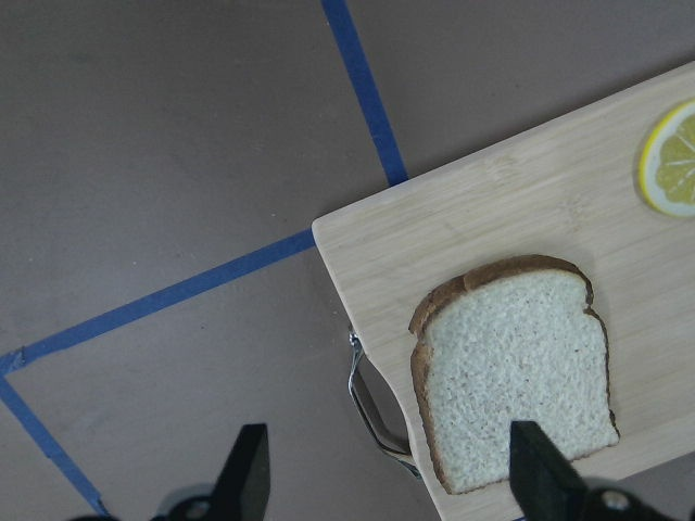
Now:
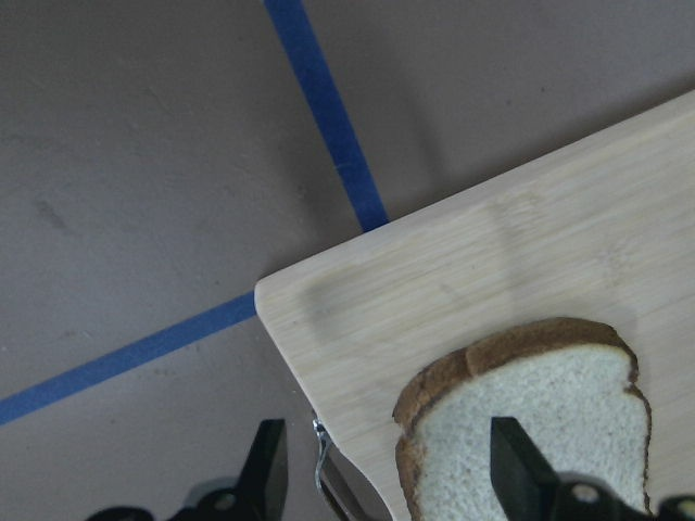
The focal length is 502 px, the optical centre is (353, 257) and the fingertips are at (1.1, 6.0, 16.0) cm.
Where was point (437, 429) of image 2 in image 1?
[441, 334]
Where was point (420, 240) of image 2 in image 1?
[430, 188]
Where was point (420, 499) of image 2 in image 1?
[429, 395]
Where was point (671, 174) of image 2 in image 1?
[610, 145]
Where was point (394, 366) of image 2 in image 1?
[410, 287]
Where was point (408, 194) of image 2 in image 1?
[422, 160]
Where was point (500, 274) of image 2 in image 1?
[487, 217]
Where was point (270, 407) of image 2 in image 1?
[317, 324]
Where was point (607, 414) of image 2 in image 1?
[572, 332]
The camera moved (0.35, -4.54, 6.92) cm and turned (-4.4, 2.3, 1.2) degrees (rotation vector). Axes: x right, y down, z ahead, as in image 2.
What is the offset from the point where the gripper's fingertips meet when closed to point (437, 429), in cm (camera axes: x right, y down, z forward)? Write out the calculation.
Match in image 1: (441, 334)
Lens distortion: small
Corrected for the turn = (441, 334) rotated by (4.4, -2.3, -1.2) degrees = (421, 293)
Shift in y = 293 - 429 = -136 px
Pixels from centre = 293 - 257 = 36 px
Depth = (focal length · move down - pixels from centre · move ahead) / shift = (502 · (-4.54) - 36 · 6.92) / (-136) = (-2279.08 - 249.12) / (-136) = -2528.2 / (-136) = 18.6 cm
Right of the camera = (x - centre x) · depth / focal length = (437 - 353) · 18.6 / 502 = 3.1 cm
Down from the camera = (y - centre y) · depth / focal length = (429 - 257) · 18.6 / 502 = 6.4 cm
Offset = (right, down, depth) - fingertips = (3.1, 6.4, 18.6) - (1.1, 6.0, 16.0) = (2.0, 0.4, 2.6) cm
Between the fingers? no
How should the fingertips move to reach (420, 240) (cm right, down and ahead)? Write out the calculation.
Match in image 1: (430, 188)
Lens distortion: small
Corrected for the turn = (430, 188) rotated by (4.4, -2.3, -1.2) degrees = (409, 147)
Shift in y = 147 - 240 = -93 px
Pixels from centre = 147 - 257 = -110 px
Depth = (focal length · move down - pixels from centre · move ahead) / shift = (502 · (-4.54) - (-110) · 6.92) / (-93) = (-2279.08 - (-761.2)) / (-93) = -1517.88 / (-93) = 16.3 cm
Right of the camera = (x - centre x) · depth / focal length = (420 - 353) · 16.3 / 502 = 2.2 cm
Down from the camera = (y - centre y) · depth / focal length = (240 - 257) · 16.3 / 502 = -0.6 cm
Offset = (right, down, depth) - fingertips = (2.2, -0.6, 16.3) - (1.1, 6.0, 16.0) = (1.1, -6.6, 0.3) cm
Between the fingers? no
